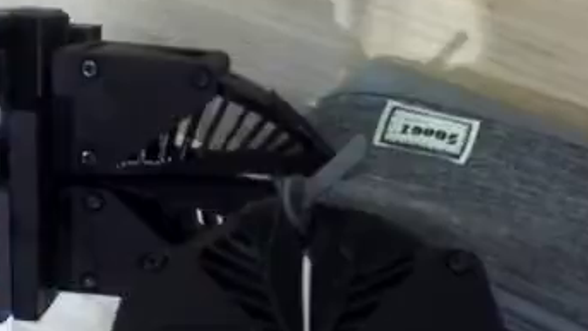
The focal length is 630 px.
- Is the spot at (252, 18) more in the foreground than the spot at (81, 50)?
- no
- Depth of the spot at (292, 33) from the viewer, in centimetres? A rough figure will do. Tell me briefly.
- Somewhere near 29 cm.
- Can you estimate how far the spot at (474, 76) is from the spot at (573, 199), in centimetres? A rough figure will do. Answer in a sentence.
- It's about 8 cm.
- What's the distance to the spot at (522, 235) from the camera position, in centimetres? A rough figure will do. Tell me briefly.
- 21 cm, roughly.
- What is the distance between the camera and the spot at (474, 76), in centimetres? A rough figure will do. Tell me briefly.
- 27 cm, roughly.
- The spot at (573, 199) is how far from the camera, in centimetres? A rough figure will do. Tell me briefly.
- Maybe 22 cm.
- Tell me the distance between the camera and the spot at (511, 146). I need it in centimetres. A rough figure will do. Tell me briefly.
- About 23 cm.
